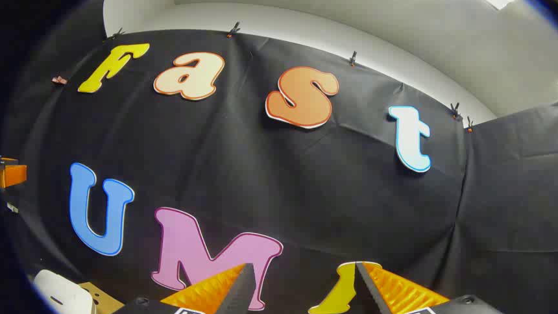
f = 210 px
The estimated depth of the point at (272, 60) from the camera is 0.715 meters.
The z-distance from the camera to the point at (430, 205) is 0.554 meters.
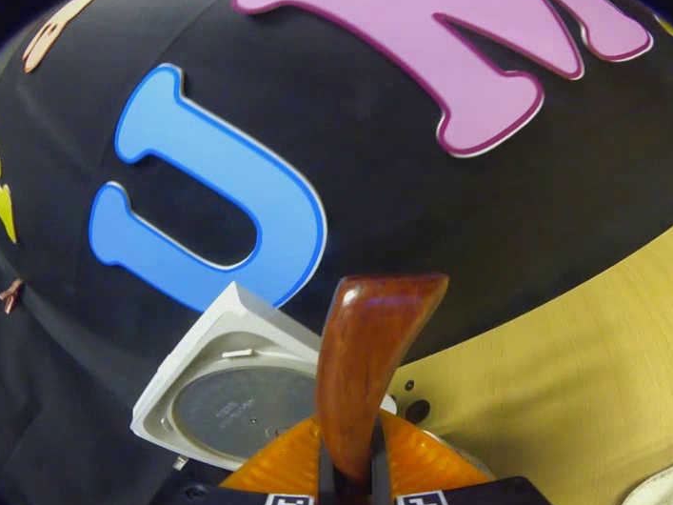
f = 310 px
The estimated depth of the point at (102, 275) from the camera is 0.416 meters.
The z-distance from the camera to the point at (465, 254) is 0.350 meters.
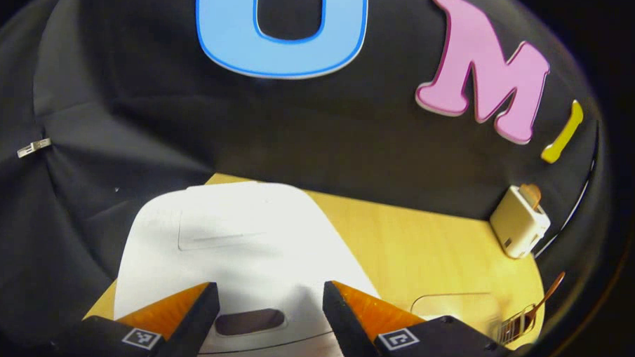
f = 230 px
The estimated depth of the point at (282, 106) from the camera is 0.387 meters.
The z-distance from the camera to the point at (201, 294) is 0.109 meters.
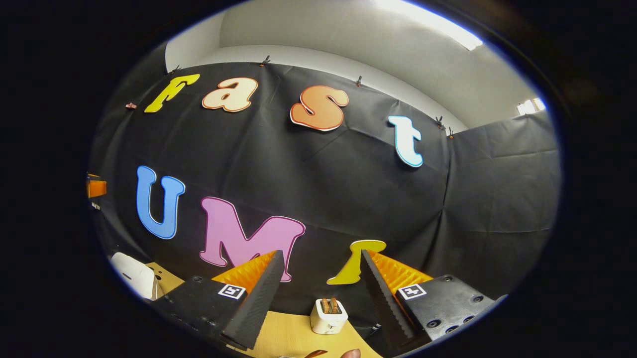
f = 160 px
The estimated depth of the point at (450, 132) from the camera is 0.708 meters.
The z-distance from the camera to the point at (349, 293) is 0.565 meters.
